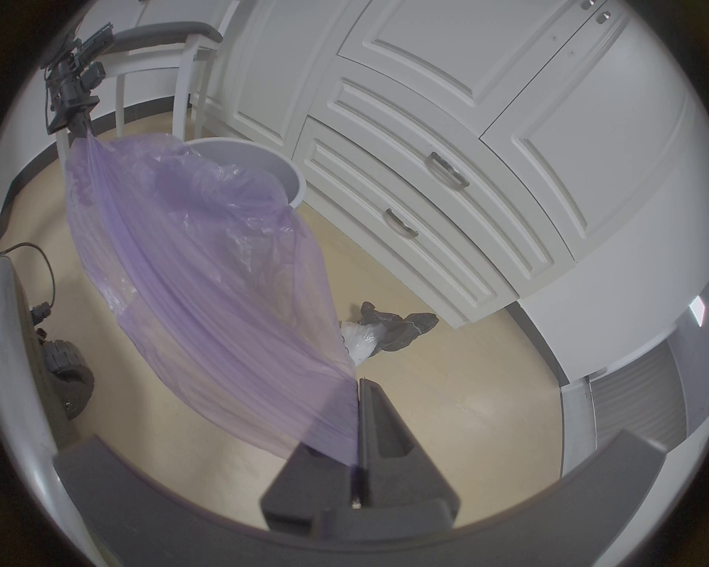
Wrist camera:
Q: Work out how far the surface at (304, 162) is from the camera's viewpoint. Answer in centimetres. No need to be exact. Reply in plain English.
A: The surface at (304, 162) sits 52 cm from the camera.
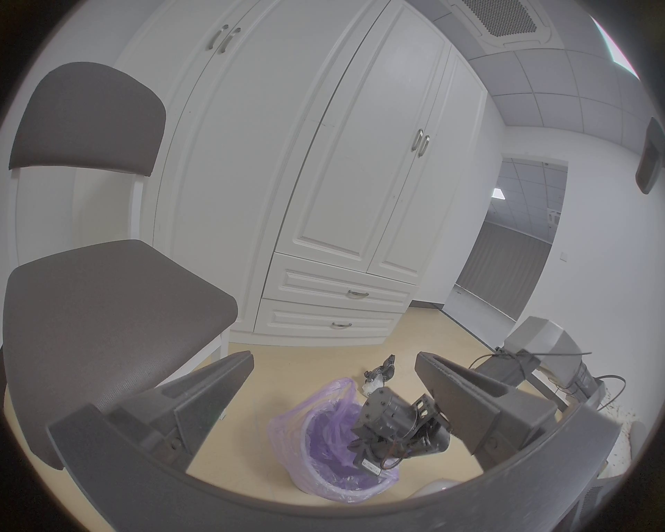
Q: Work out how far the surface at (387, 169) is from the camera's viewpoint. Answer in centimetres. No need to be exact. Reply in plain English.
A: The surface at (387, 169) sits 61 cm from the camera.
